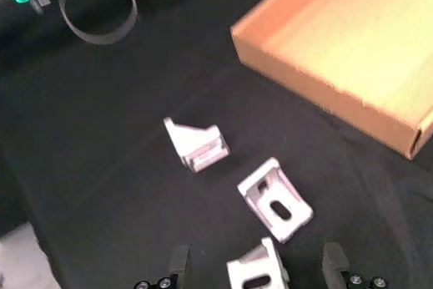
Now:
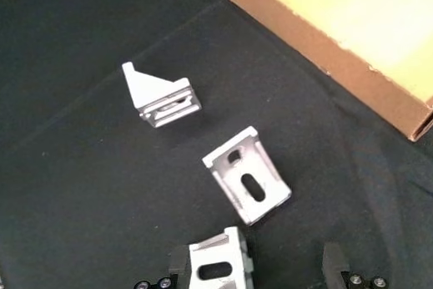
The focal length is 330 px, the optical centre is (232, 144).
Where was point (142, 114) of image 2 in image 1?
[183, 162]
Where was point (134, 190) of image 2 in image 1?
[181, 224]
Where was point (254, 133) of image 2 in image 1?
[277, 164]
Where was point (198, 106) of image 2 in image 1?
[227, 151]
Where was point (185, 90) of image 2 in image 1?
[216, 139]
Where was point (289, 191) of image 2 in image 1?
[311, 210]
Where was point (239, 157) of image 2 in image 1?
[266, 185]
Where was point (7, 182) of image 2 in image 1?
[75, 228]
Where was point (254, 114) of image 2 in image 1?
[274, 151]
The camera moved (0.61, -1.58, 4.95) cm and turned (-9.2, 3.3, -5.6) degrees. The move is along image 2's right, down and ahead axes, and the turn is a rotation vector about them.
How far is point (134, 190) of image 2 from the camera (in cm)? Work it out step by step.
Match in image 1: (181, 224)
Lens distortion: small
With the camera's turn undone = (181, 224) rotated by (9.2, -3.3, 5.6) degrees = (158, 164)
Parallax in y = 164 - 190 = -26 px
Pixels from centre = 164 - 144 = 20 px
Depth = (focal length · move down - pixels from centre · move ahead) / parallax = (330 · (-1.58) - 20 · 4.95) / (-26) = (-521.4 - 99) / (-26) = -620.4 / (-26) = 23.9 cm
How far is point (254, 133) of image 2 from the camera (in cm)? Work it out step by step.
Match in image 1: (277, 164)
Lens distortion: small
With the camera's turn undone = (277, 164) rotated by (9.2, -3.3, 5.6) degrees = (258, 114)
Parallax in y = 114 - 133 = -19 px
Pixels from centre = 114 - 144 = -30 px
Depth = (focal length · move down - pixels from centre · move ahead) / parallax = (330 · (-1.58) - (-30) · 4.95) / (-19) = (-521.4 - (-148.5)) / (-19) = -372.9 / (-19) = 19.6 cm
